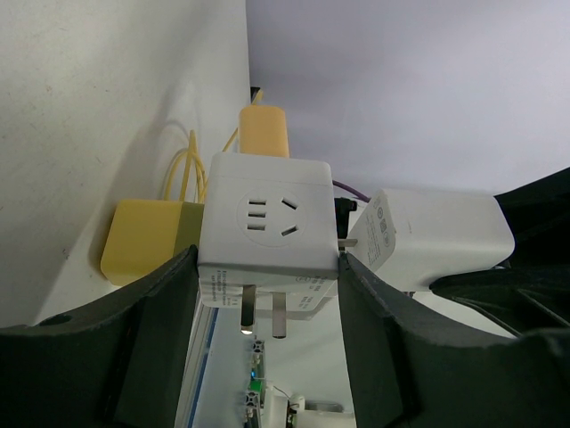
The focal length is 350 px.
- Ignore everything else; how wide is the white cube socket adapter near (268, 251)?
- 5.7 centimeters
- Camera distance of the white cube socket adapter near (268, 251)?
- 14.2 centimeters
